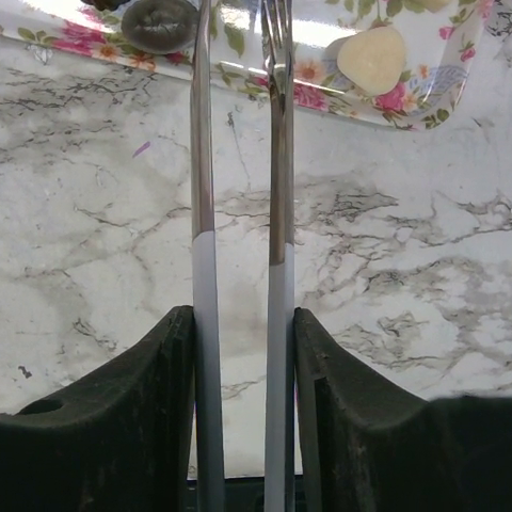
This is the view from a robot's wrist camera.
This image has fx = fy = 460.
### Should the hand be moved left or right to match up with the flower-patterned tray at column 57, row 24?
left

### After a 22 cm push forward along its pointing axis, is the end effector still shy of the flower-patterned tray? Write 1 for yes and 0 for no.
0

